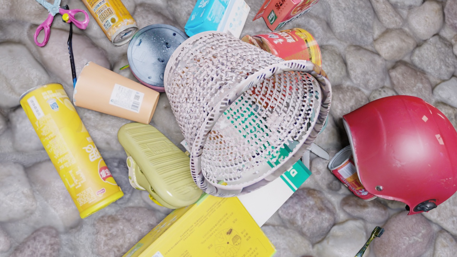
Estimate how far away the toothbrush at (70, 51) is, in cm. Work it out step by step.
Edges: (66, 4), (74, 87)
Actual span across the line of sight ~ 14.6 cm
Span in the image = sqrt((74 - 66)**2 + (87 - 4)**2) = 83 px
Focal length ~ 330 px
Distance from the camera = focal length * actual span / span in the image = 330 * 14.6 / 83 = 58.0 cm
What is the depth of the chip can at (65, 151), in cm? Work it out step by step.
Edges: (38, 86), (103, 207)
Actual span across the line of sight ~ 22.1 cm
Span in the image = sqrt((103 - 38)**2 + (207 - 86)**2) = 137 px
Distance from the camera = focal length * actual span / span in the image = 330 * 22.1 / 137 = 53.2 cm
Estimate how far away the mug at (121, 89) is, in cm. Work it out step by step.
Edges: (77, 80), (155, 109)
Actual span across the line of sight ~ 14.1 cm
Span in the image = sqrt((155 - 77)**2 + (109 - 80)**2) = 83 px
Distance from the camera = focal length * actual span / span in the image = 330 * 14.1 / 83 = 56.1 cm
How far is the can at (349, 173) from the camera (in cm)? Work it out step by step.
Edges: (341, 149), (367, 201)
Actual span across the line of sight ~ 11.2 cm
Span in the image = sqrt((367 - 341)**2 + (201 - 149)**2) = 58 px
Distance from the camera = focal length * actual span / span in the image = 330 * 11.2 / 58 = 63.7 cm
